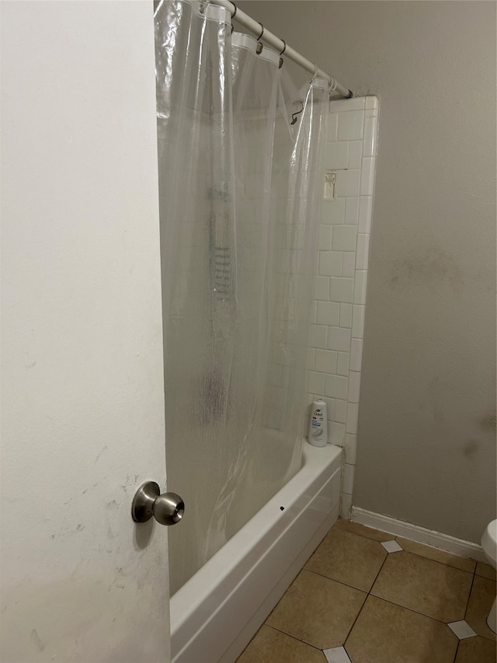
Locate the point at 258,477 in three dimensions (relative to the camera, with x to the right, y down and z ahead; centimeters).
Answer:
(3, 51, 171)

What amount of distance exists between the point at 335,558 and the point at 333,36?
2.07 metres

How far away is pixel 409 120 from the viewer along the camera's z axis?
1.82 meters

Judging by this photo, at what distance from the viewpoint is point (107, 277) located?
590 millimetres

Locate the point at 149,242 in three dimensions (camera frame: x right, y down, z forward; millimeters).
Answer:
(-133, -120, 657)

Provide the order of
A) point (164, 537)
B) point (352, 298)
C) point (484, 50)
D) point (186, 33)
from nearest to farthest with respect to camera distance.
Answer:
point (164, 537) → point (186, 33) → point (484, 50) → point (352, 298)

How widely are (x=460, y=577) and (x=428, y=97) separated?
5.90 feet

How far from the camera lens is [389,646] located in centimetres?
157

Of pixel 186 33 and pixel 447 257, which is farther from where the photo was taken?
pixel 447 257

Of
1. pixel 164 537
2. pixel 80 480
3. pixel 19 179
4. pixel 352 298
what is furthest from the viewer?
pixel 352 298

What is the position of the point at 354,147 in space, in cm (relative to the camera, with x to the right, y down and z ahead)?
(42, -73, 193)

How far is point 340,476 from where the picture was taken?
7.16ft

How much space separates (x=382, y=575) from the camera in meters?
1.88

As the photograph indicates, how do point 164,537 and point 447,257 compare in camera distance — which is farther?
point 447,257

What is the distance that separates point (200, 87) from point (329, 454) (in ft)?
5.00

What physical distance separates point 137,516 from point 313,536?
57.3 inches

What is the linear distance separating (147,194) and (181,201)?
0.56 m

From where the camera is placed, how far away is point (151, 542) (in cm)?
75

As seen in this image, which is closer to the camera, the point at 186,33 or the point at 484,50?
the point at 186,33

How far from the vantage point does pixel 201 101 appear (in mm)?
1172

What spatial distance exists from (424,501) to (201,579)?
1098 mm

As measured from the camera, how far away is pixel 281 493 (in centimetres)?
180

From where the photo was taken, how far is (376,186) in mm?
1929
